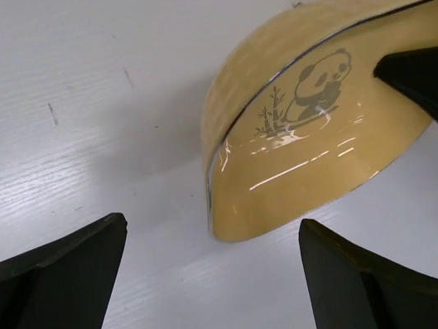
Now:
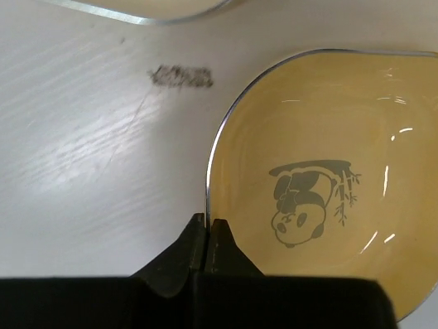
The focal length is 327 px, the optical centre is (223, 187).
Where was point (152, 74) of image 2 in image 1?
[295, 5]
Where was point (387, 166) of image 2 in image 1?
hidden
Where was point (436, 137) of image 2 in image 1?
hidden
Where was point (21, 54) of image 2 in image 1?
out of view
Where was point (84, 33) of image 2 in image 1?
out of view
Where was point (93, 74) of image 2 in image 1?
out of view
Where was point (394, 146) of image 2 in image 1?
hidden
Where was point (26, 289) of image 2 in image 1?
on the gripper
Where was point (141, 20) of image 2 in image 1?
out of view
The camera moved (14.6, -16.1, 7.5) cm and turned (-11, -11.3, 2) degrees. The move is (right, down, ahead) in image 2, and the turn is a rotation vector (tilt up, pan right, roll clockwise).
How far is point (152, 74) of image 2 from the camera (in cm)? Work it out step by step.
Match in image 1: (295, 5)
Lens distortion: small
With the camera's turn undone = (295, 5) rotated by (11, 11.3, -2) degrees = (374, -111)
Disparity in x = 374 - 152 = 222 px
Pixels from centre = 374 - 223 = 151 px
Depth = (focal length * move right - pixels from centre * move ahead) / disparity = (327 * 14.6 - 151 * 7.5) / 222 = (4774.2 - 1132.5) / 222 = 3641.7 / 222 = 16.4 cm
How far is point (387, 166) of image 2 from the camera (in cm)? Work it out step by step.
Match in image 1: hidden, so can't triangulate
Depth by eye: about 18.1 cm
